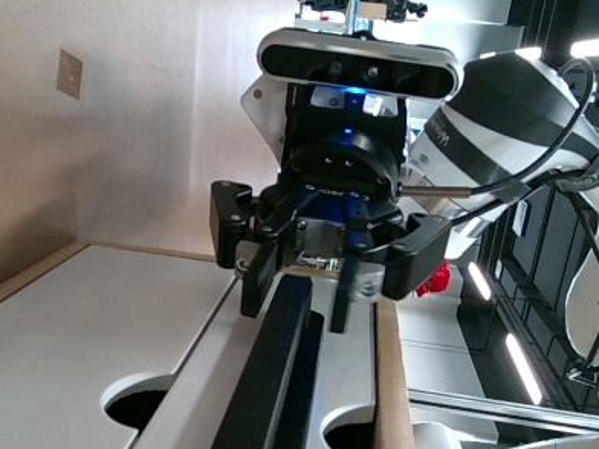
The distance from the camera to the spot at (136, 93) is 0.463 m.
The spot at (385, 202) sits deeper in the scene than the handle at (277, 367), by 0.143 m.
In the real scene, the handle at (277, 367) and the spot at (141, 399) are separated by 0.078 m, point to point.
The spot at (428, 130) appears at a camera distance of 0.474 m.
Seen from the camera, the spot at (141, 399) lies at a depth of 0.241 m.
